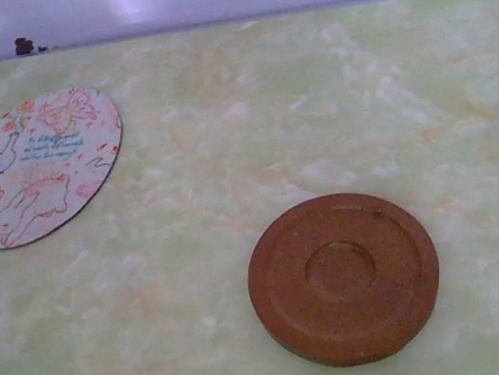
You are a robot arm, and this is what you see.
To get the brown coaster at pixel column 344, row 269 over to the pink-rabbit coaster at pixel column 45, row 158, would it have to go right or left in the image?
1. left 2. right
1.
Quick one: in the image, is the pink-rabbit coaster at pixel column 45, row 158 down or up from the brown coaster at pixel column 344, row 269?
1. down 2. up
2.
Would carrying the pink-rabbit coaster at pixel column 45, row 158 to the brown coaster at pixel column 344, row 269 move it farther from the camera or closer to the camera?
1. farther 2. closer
2.
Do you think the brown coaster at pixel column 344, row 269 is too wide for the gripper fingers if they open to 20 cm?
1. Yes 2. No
2.
